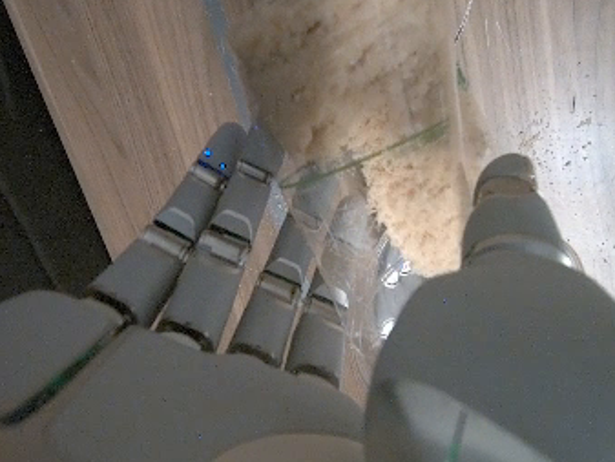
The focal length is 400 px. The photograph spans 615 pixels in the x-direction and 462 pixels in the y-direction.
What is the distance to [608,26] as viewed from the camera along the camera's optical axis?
0.942 ft

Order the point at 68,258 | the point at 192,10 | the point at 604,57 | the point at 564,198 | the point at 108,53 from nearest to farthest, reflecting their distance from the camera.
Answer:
the point at 604,57 → the point at 564,198 → the point at 192,10 → the point at 108,53 → the point at 68,258

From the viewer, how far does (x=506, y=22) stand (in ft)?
1.010

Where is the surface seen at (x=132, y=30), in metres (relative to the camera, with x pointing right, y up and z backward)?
(-0.181, 0.190, -0.428)

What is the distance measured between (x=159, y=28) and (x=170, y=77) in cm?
4.2

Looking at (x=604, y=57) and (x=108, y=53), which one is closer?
(x=604, y=57)

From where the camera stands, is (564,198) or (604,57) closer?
(604,57)

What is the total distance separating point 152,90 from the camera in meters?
0.442

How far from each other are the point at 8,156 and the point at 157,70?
0.209m

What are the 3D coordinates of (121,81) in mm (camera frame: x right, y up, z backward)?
(-205, 151, -453)

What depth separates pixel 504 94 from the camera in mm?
322

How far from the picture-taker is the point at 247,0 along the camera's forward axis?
1.237 ft

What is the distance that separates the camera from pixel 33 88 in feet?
1.666

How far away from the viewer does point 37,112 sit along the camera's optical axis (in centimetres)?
50.7

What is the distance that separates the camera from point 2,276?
0.436 meters

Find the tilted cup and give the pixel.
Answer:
(349, 83)

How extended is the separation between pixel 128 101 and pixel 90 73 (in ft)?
0.183

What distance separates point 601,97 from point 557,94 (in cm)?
2.7
